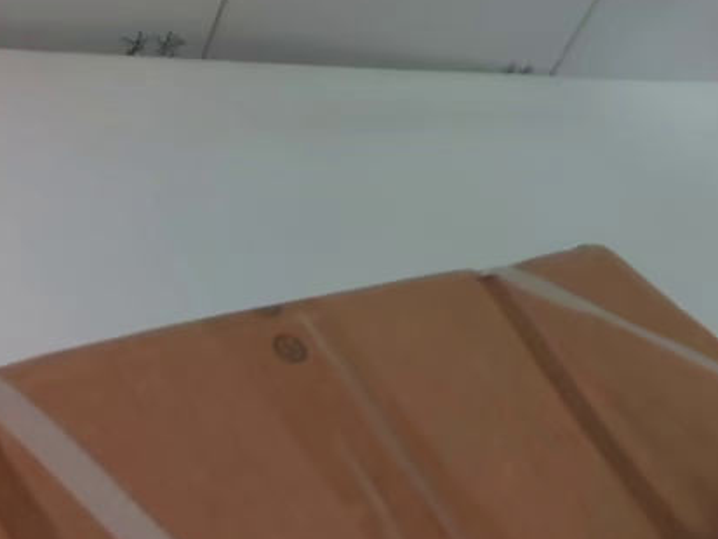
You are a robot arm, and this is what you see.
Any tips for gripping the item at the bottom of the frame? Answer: Grip gently, avoid crushing it
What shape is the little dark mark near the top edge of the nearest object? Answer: It's roughly round, like a small ring.
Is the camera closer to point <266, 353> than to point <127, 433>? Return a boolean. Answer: false
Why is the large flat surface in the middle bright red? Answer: It isn't red, it's a plain whitish grey.
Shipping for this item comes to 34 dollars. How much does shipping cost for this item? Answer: 34 dollars
